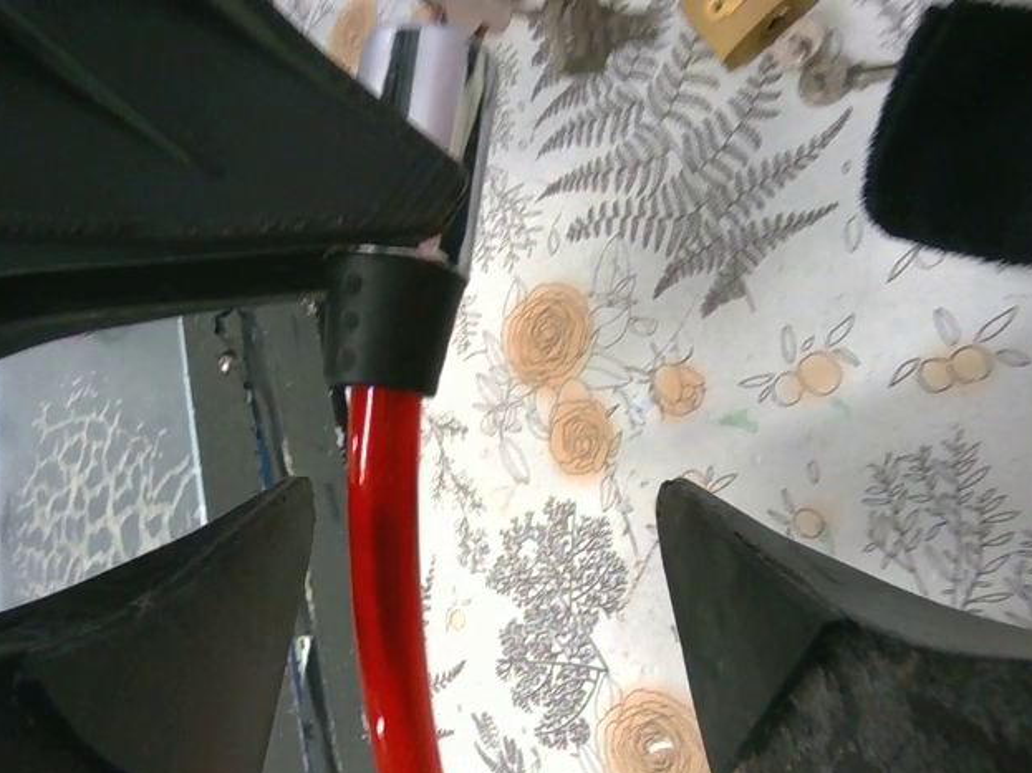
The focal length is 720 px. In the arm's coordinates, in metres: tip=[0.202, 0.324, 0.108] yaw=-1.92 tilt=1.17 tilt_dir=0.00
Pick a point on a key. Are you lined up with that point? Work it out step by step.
Key: at (835, 75)
Going straight down, the gripper lands at: (484, 493)
Offset right in the image ≈ 0.054 m
Offset up in the image ≈ 0.125 m
Image right, in the arm's axes = (cos(yaw), sin(yaw)) = (cos(-1.92), sin(-1.92)) = (-0.342, -0.940)
Image up, in the arm's axes = (-sin(yaw), cos(yaw)) = (0.940, -0.342)
Move = offset right · image right + offset up · image up = 0.054 · (-0.342, -0.940) + 0.125 · (0.940, -0.342) = (0.099, -0.094) m
Target = tip + move = (0.202, 0.324) + (0.099, -0.094) = (0.301, 0.230) m
Length of the move = √(0.099² + (-0.094)²) = 0.137 m
Lined up (within 0.02 m)? 0.137 ≥ 0.02, so no
